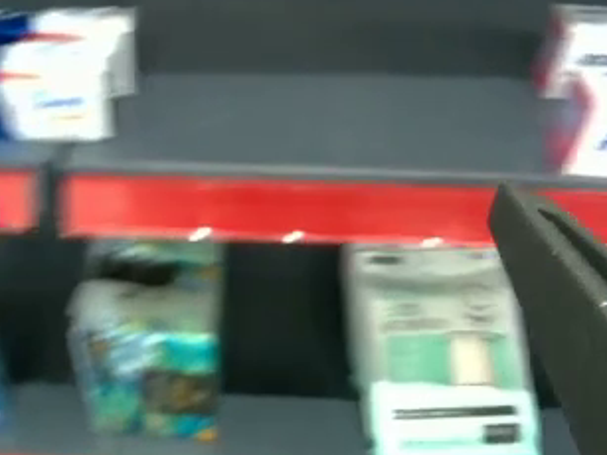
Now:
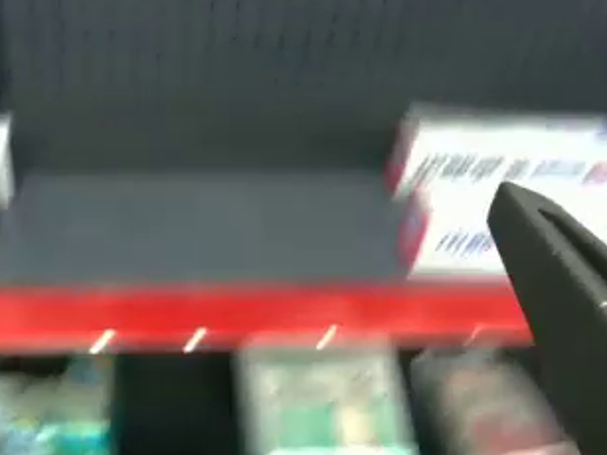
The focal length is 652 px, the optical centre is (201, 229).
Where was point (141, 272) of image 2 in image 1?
[262, 164]
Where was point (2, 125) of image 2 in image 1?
[126, 17]
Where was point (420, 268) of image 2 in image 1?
[575, 166]
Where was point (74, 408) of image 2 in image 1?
[181, 317]
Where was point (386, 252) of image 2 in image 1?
[529, 151]
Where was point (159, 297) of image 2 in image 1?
[280, 190]
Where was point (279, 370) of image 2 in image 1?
[393, 298]
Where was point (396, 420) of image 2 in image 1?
[518, 359]
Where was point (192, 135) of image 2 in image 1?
[316, 37]
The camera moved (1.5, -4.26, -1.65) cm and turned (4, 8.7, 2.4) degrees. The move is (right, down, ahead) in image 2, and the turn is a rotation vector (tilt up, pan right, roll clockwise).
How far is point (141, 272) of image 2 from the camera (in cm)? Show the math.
Match in image 1: (262, 164)
Lens distortion: small
Corrected for the turn = (262, 164) rotated by (-4, -8.7, -2.4) degrees = (161, 209)
Shift in y = 209 - 272 = -63 px
Pixels from centre = 209 - 229 = -20 px
Depth = (focal length × move down - pixels from centre × move ahead) / shift = (652 × (-4.26) - (-20) × (-1.65)) / (-63) = (-2777.52 - 33) / (-63) = -2810.52 / (-63) = 44.6 cm
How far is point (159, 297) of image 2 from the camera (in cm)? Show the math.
Match in image 1: (280, 190)
Lens distortion: small
Corrected for the turn = (280, 190) rotated by (-4, -8.7, -2.4) degrees = (180, 235)
Shift in y = 235 - 297 = -62 px
Pixels from centre = 235 - 229 = 6 px
Depth = (focal length × move down - pixels from centre × move ahead) / shift = (652 × (-4.26) - 6 × (-1.65)) / (-62) = (-2777.52 - (-9.9)) / (-62) = -2767.62 / (-62) = 44.6 cm
